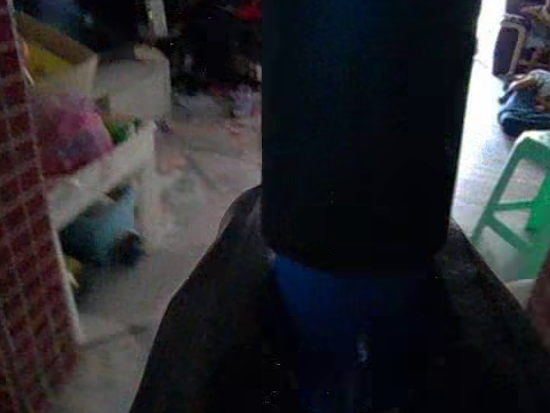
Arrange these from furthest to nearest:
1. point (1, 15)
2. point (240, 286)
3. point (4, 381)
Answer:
point (4, 381), point (1, 15), point (240, 286)

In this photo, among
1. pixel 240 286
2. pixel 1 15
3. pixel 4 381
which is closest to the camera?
pixel 240 286

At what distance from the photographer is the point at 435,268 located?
63 mm

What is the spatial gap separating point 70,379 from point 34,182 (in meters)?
0.463

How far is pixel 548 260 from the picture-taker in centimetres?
70.5

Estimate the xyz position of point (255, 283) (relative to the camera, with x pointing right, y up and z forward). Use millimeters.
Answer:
(-2, -10, 61)

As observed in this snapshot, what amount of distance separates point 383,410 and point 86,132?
1.050 meters

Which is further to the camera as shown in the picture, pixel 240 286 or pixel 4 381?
pixel 4 381

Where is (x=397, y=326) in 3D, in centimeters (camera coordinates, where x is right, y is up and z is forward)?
(1.7, -1.6, 6.4)

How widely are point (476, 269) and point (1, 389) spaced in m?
1.045

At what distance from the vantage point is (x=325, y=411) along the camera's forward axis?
0.220 ft

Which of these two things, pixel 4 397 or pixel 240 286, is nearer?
pixel 240 286

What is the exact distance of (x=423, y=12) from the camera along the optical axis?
0.060 meters

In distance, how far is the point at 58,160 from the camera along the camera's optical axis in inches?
39.01

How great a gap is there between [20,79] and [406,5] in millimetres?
811

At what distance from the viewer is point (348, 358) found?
0.065m

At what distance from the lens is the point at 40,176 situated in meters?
0.836

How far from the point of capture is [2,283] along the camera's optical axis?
31.52 inches

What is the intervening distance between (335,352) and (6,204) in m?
0.823

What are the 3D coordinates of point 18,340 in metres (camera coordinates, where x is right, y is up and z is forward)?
(-0.460, -0.240, 0.874)

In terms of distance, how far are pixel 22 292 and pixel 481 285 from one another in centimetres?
93.4

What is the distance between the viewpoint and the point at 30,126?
2.564 ft
